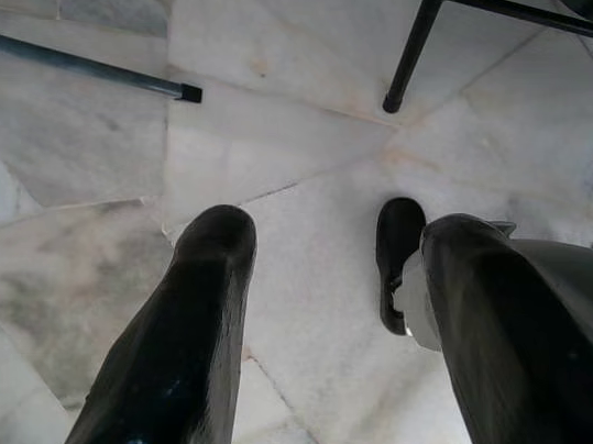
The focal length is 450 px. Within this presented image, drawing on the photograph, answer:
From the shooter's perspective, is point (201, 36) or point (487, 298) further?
point (201, 36)

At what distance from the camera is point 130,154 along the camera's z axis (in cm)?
65.6

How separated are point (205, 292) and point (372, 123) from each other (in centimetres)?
58.4

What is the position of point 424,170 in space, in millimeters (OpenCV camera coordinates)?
(179, -72, 619)

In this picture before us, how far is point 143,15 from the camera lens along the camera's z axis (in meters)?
0.639

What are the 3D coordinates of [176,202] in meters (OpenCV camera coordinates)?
(-0.176, -0.028, 0.656)

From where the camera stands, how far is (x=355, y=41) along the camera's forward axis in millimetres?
612

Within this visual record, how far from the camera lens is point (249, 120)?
0.636 metres

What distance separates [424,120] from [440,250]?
1.838 feet

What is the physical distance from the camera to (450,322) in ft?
0.293

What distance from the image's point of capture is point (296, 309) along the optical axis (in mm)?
647

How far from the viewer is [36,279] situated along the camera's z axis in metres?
0.688

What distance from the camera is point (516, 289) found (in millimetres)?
70

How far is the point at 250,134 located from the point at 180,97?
0.360 ft

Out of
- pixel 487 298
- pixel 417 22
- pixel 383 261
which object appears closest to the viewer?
pixel 487 298

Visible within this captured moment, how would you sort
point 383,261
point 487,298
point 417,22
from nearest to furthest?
point 487,298 → point 417,22 → point 383,261

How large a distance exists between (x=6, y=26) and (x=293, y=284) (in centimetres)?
57.1

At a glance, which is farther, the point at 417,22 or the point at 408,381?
the point at 408,381

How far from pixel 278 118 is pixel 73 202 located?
13.15 inches

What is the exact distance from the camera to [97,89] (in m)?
0.653

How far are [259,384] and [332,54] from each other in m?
0.488

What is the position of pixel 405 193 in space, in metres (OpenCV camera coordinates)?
(0.154, -0.040, 0.624)

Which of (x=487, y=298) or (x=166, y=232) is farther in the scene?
(x=166, y=232)
